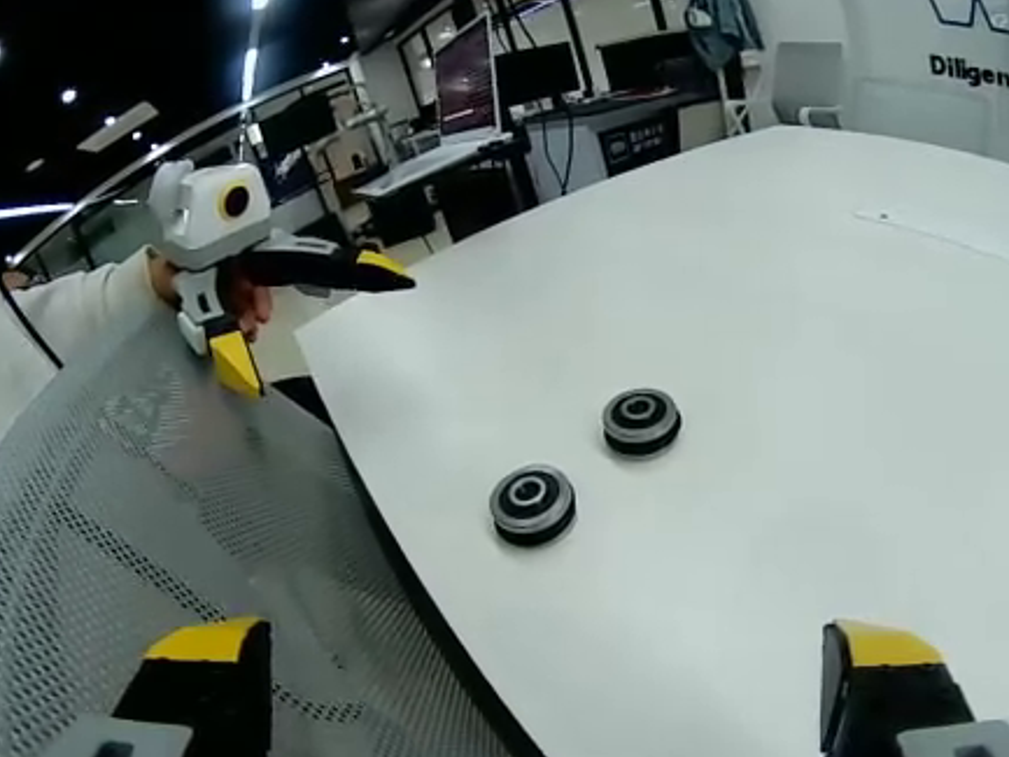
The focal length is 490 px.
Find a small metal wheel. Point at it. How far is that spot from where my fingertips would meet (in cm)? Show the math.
Where the fingertips would meet: at (542, 622), depth ≈ 12.5 cm
Small metal wheel: at (534, 511), depth ≈ 23.3 cm
Ahead = object depth - fingertip depth = 23.3 - 12.5 = 10.8 cm
Right of the fingertips ≈ 0.0 cm
Down from the fingertips ≈ -0.7 cm
Total distance = sqrt(ahead^2 + right^2 + down^2) = sqrt(10.8^2 + 0.0^2 + (-0.7)^2) = 10.8 cm
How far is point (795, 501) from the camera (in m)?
0.210
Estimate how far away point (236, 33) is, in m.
3.057
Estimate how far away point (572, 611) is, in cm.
20.2
